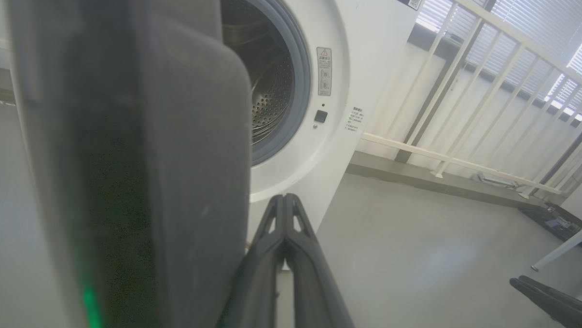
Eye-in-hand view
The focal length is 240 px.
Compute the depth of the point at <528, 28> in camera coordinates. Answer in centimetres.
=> ~124 centimetres
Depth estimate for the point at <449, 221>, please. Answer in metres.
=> ~1.24 metres
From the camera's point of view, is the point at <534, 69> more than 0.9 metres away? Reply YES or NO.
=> YES
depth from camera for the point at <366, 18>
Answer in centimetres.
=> ~36 centimetres
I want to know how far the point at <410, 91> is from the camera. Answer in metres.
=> ~1.29 metres
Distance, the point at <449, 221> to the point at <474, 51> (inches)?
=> ~35 inches
